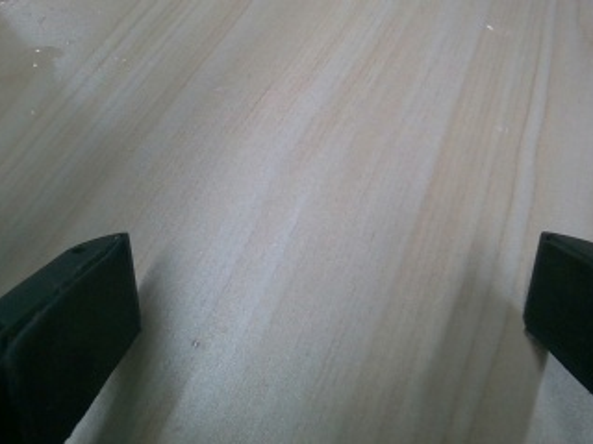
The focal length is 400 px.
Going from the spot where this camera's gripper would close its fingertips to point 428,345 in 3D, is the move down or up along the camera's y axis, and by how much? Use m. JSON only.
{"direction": "down", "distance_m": 0.022}

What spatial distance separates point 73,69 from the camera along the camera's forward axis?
5.25 inches

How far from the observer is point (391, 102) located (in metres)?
0.130

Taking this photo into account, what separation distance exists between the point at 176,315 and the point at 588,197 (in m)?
0.118

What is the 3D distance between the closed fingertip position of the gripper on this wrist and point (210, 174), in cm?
3.9

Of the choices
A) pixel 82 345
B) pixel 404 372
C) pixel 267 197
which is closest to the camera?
pixel 82 345

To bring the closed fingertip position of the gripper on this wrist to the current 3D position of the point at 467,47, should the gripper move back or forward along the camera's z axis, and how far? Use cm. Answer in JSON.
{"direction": "forward", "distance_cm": 2.9}

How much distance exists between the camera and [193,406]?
0.289 ft

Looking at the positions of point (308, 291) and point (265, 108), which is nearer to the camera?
point (308, 291)

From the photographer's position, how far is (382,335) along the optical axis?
0.096m

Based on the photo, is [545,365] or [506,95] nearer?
[545,365]

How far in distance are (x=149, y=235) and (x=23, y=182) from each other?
0.042 m

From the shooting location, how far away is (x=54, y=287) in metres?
0.062

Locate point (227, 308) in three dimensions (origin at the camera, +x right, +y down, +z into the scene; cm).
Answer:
(-1.7, 2.1, 9.8)

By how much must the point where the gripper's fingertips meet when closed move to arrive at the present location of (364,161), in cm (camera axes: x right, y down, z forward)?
(1.2, -2.5, 0.5)

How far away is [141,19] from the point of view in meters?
0.146

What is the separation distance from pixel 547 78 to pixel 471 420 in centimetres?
11.4

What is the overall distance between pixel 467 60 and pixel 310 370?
4.59 inches

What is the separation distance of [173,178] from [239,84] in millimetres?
41

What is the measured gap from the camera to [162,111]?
0.413 feet

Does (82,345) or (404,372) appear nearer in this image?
(82,345)

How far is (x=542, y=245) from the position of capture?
0.269 ft

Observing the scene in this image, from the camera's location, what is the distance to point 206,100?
5.05 inches

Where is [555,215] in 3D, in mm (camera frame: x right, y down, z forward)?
(72, -2, 112)

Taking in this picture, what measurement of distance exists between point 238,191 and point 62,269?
54 mm

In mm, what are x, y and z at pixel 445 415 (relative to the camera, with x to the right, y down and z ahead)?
(33, 43, 89)

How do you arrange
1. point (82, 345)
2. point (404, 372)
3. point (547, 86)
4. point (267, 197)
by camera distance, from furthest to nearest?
point (547, 86), point (267, 197), point (404, 372), point (82, 345)
